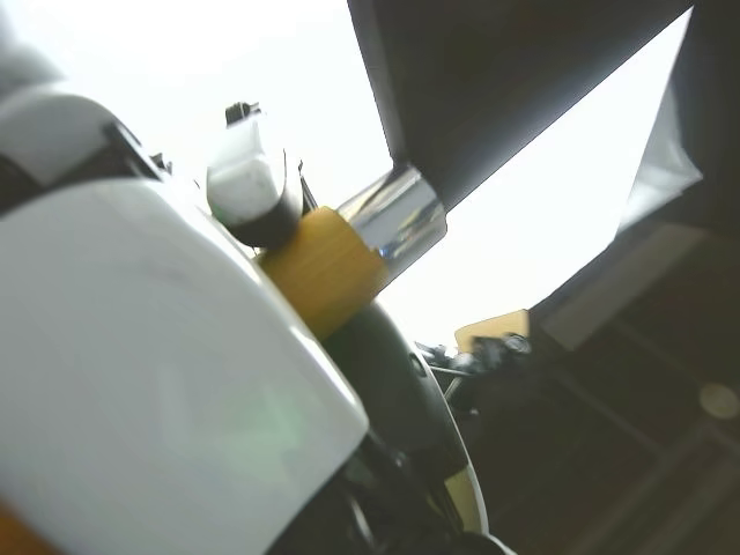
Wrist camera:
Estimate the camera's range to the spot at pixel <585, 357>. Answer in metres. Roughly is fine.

roughly 2.0 meters

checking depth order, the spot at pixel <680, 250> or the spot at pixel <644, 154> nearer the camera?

the spot at pixel <644, 154>

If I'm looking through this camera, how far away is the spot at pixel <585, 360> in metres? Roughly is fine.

roughly 2.0 meters

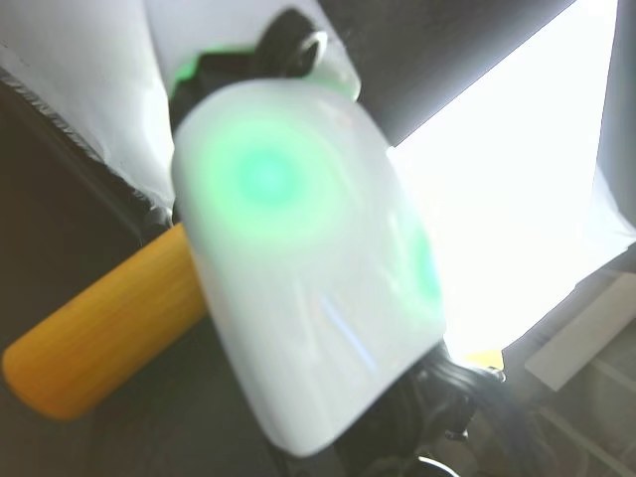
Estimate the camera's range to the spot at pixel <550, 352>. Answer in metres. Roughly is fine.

roughly 1.8 meters

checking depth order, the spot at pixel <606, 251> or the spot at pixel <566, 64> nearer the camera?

the spot at pixel <566, 64>

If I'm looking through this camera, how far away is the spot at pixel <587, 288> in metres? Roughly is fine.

roughly 2.0 meters

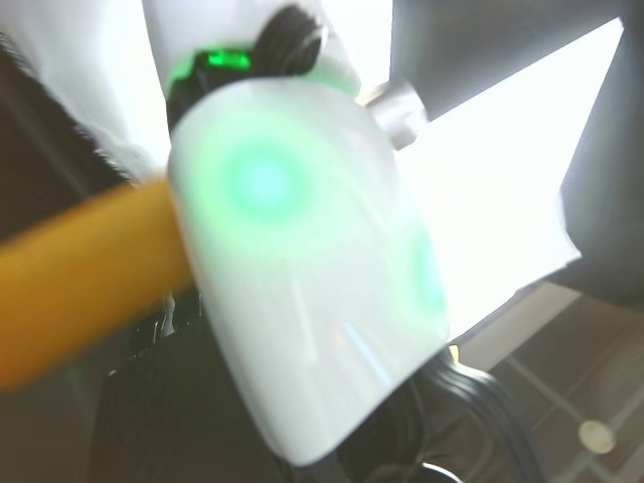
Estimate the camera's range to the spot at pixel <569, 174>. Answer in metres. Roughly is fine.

roughly 0.6 meters

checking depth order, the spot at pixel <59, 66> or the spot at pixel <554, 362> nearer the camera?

the spot at pixel <59, 66>

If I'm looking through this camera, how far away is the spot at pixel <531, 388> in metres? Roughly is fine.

roughly 1.9 meters

